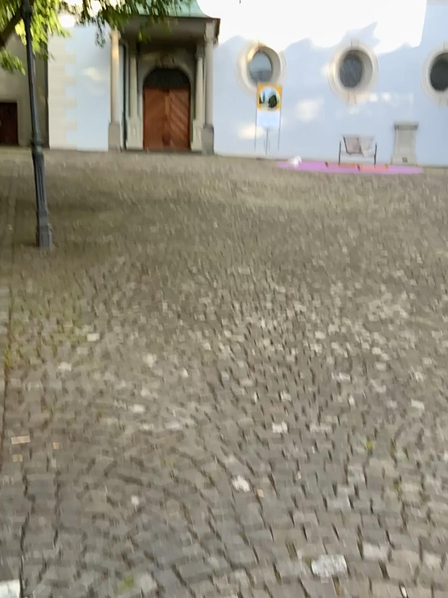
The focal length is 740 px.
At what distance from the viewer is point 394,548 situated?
234 centimetres

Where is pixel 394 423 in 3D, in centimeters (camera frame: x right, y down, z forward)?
(78, 57, 339)

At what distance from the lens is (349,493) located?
2.72m

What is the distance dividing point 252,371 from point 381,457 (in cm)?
122

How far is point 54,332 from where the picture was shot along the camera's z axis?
4721 millimetres

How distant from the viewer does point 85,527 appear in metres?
2.45

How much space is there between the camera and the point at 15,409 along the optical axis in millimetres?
3481

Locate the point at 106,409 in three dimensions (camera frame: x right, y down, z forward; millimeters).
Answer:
(-550, 518, 3513)

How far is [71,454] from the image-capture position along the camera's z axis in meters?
3.02

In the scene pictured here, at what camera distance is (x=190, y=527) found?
2.46 m

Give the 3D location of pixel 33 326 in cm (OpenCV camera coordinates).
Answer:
(-122, 17, 481)

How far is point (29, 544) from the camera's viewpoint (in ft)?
7.65

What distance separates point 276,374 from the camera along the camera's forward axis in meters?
4.06
